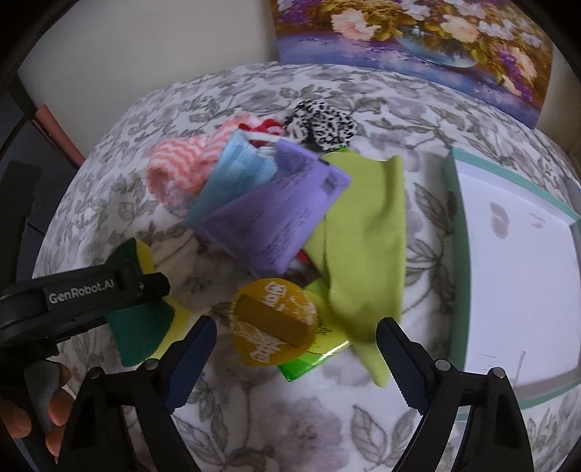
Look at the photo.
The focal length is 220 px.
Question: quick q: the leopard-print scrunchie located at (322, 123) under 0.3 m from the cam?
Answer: Yep.

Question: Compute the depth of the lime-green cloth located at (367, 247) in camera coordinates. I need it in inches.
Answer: About 5.6 in.

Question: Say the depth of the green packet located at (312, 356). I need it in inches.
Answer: About 4.7 in.

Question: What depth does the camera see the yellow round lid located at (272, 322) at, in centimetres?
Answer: About 11.3 cm.

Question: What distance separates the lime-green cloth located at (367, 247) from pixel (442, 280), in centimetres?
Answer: About 7.1 cm.

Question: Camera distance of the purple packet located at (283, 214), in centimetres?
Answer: About 13.3 cm.

